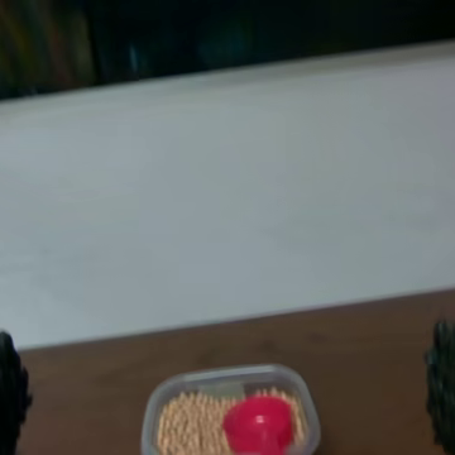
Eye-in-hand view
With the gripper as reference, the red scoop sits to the right.
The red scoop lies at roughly three hundred seventy-six millimetres from the camera.
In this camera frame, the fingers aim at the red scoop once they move down.
